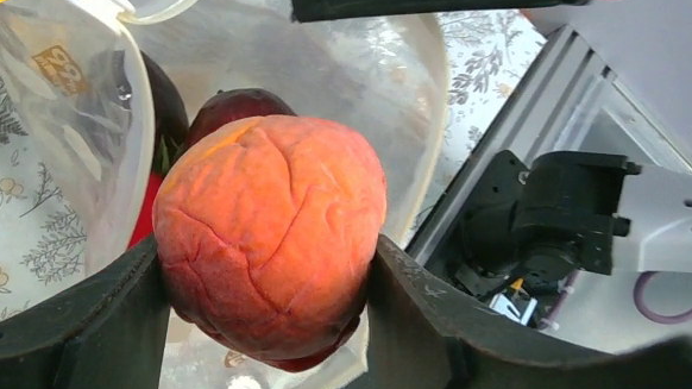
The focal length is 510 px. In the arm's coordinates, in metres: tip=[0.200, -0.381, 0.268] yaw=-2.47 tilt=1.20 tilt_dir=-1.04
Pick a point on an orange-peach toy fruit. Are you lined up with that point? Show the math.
Orange-peach toy fruit: pixel (269, 228)
Where the gripper would land if it went straight down: (268, 244)
Error right in the image ≈ -0.012 m
Error up in the image ≈ -0.004 m
Image right, in the arm's axes = (cos(yaw), sin(yaw)) = (cos(-2.47), sin(-2.47)) = (-0.783, -0.622)
Image up, in the arm's axes = (-sin(yaw), cos(yaw)) = (0.622, -0.783)
Move = error right · image right + error up · image up = -0.012 · (-0.783, -0.622) + (-0.004) · (0.622, -0.783) = (0.007, 0.011) m
Goal = tip + move = (0.200, -0.381) + (0.007, 0.011) = (0.207, -0.370) m
Distance to move = √(0.007² + 0.011²) = 0.013 m
Lined up (within 0.02 m)? 0.013 < 0.02, so yes
